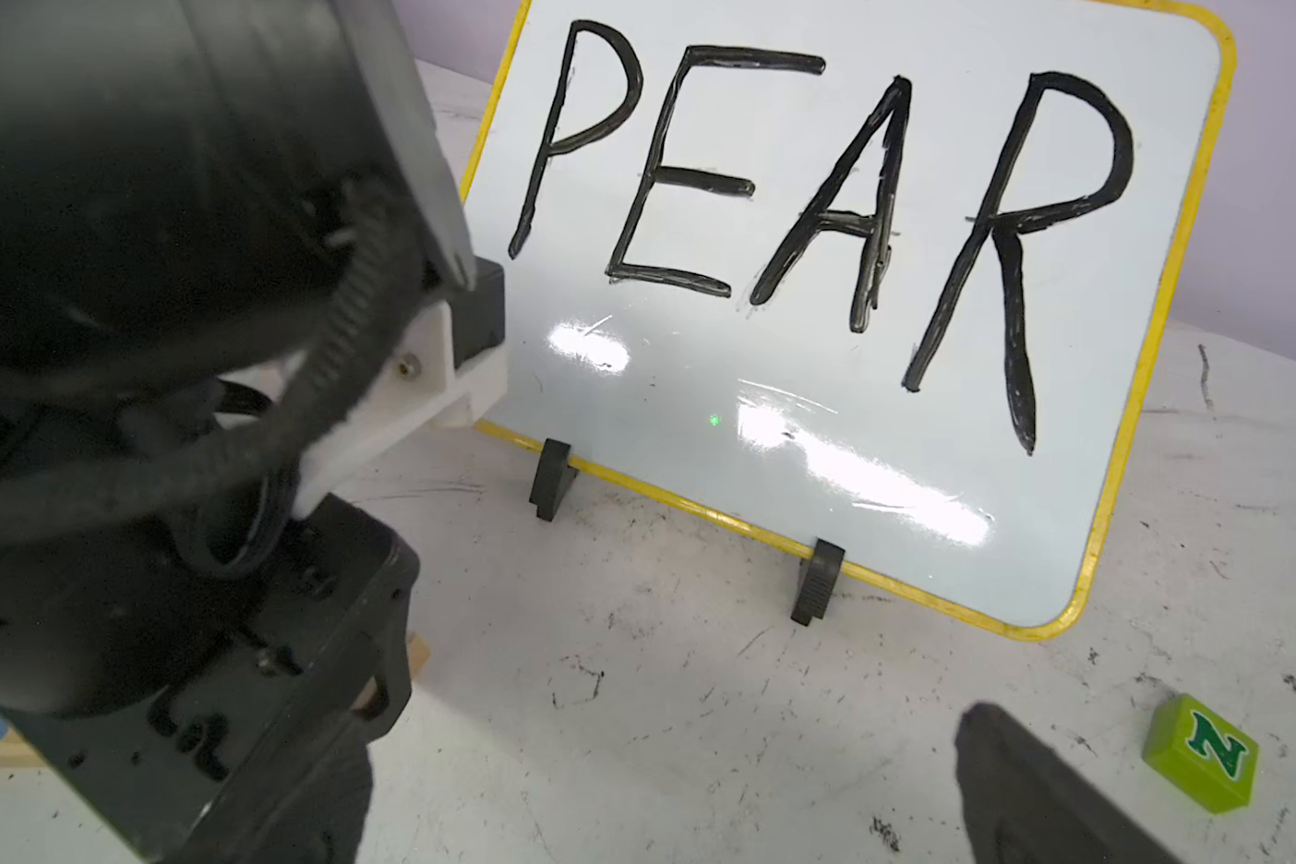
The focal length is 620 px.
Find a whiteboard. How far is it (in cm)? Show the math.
Location: (742, 403)
Opposite edges: (476, 150), (1158, 336)
Size in the image = √((1158 − 476)² + (336 − 150)²) = 707 px
Real size ≈ 34.9 cm
Depth = focal length × real size ÷ size in the image = 620 × 34.9 ÷ 707 = 30.6 cm
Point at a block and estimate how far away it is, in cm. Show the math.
Location: (1204, 753)
Opposite edges: (1180, 789), (1227, 721)
Size in the image = √((1227 − 1180)² + (789 − 721)²) = 83 px
Real size ≈ 3.3 cm
Depth = focal length × real size ÷ size in the image = 620 × 3.3 ÷ 83 = 24.7 cm
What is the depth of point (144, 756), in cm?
11.8
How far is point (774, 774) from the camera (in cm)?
25.6
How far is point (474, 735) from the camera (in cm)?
25.6
